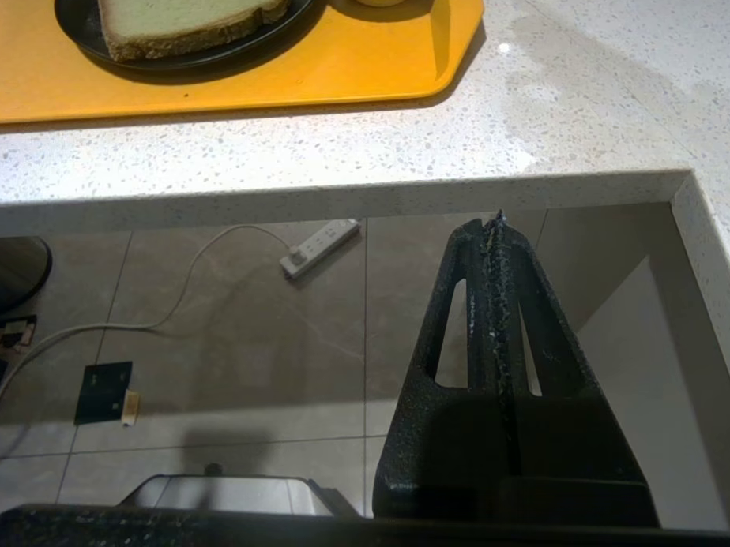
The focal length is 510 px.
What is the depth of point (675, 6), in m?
0.411
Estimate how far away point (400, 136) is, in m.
0.341
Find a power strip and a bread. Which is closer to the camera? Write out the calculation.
Power strip: pixel (310, 245), depth ≈ 124.4 cm
Bread: pixel (170, 16), depth ≈ 35.5 cm
Depths: 35.5 < 124.4
Closer to the camera: bread
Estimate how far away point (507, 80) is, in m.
0.367
